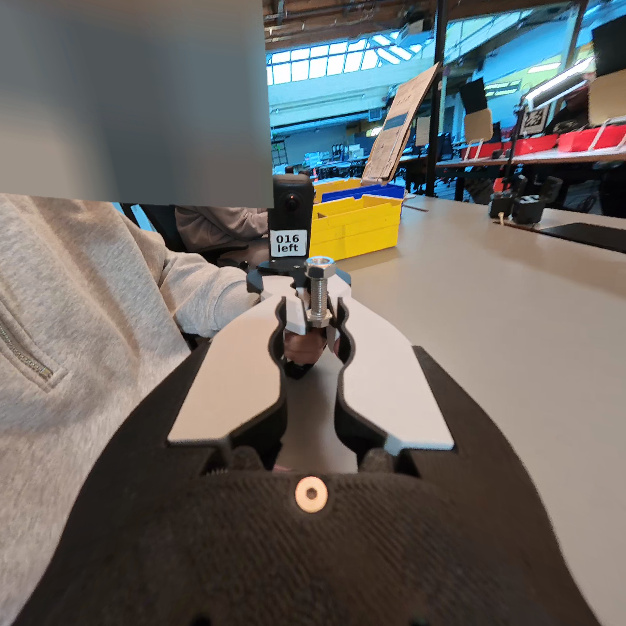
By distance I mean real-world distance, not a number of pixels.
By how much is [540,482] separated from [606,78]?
237.6 cm

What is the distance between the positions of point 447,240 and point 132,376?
65.7 cm

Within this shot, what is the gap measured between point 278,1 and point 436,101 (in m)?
5.130

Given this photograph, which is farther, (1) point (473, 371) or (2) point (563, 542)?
(1) point (473, 371)

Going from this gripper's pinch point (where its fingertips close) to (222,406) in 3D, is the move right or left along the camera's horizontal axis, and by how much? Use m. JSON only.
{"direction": "left", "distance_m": 0.024}

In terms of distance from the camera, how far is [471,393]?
24.2cm

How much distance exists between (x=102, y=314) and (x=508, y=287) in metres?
0.498

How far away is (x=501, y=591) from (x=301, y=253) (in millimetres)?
275

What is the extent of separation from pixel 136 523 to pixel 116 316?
0.781 ft

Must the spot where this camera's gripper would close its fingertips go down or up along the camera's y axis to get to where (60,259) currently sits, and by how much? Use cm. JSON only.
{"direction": "up", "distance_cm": 3.3}

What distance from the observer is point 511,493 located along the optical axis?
0.055 meters

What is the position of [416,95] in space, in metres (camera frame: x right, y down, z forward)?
(0.447, -0.938, 1.130)

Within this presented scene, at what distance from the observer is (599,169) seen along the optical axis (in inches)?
62.43

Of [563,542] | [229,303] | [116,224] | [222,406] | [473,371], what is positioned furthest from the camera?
[229,303]

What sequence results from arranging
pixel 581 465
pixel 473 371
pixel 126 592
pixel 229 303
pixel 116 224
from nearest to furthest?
1. pixel 126 592
2. pixel 581 465
3. pixel 116 224
4. pixel 473 371
5. pixel 229 303

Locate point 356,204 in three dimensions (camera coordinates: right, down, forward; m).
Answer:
(0.123, -0.311, 0.751)

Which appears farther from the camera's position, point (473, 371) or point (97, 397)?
point (473, 371)

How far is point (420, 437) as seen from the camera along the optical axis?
6.6 cm

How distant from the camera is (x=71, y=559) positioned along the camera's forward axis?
4.5 cm

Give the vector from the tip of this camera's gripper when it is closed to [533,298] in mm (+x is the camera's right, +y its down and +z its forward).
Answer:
(302, -13, 213)

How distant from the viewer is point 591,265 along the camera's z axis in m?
0.415

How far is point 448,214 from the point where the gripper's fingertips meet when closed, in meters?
0.886

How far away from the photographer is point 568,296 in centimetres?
35.1

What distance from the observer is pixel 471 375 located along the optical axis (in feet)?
0.857

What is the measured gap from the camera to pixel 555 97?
1716mm

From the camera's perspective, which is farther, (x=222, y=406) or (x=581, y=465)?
(x=581, y=465)

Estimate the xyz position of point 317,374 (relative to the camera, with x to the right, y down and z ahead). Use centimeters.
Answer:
(0.5, 6.9, 29.6)
